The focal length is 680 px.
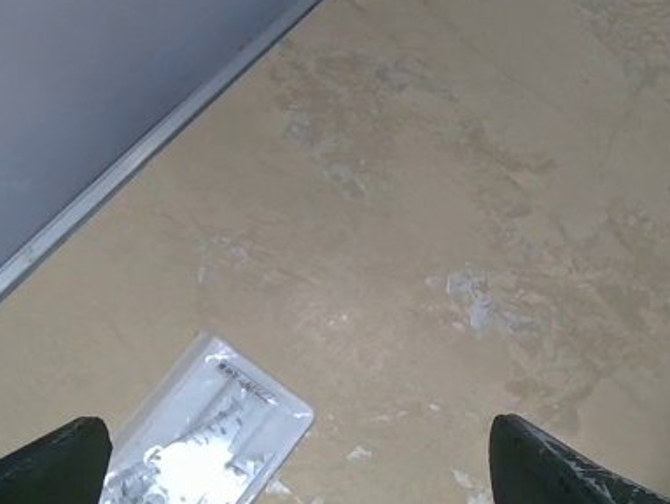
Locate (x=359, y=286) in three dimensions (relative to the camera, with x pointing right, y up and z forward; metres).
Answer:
(0.015, -0.021, 0.417)

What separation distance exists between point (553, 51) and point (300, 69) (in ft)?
0.62

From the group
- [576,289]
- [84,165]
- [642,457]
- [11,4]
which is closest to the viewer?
[11,4]

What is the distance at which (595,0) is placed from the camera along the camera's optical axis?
543 mm

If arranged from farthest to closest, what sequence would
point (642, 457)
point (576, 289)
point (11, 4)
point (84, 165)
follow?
1. point (84, 165)
2. point (576, 289)
3. point (642, 457)
4. point (11, 4)

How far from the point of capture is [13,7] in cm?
35.4

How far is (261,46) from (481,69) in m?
0.16

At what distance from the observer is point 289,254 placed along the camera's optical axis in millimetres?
422

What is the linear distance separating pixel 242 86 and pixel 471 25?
179 mm

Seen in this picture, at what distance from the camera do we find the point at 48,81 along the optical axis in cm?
40.1

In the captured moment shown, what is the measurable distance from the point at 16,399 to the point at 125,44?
225 mm

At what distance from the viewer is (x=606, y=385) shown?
0.40 metres

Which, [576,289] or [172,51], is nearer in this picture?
[576,289]

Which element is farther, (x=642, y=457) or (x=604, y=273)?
(x=604, y=273)

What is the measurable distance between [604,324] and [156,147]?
0.31 meters

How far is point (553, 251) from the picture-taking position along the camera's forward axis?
440 mm

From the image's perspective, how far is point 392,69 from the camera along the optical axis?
0.49 meters

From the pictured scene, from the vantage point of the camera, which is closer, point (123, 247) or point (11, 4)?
point (11, 4)

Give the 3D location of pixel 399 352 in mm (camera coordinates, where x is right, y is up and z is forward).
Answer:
(38, -60, 400)

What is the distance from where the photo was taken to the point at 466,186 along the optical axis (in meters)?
0.46

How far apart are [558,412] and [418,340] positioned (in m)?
0.09

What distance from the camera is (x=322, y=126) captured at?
0.47 m

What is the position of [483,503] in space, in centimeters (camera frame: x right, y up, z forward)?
(8.2, -13.9, 36.4)
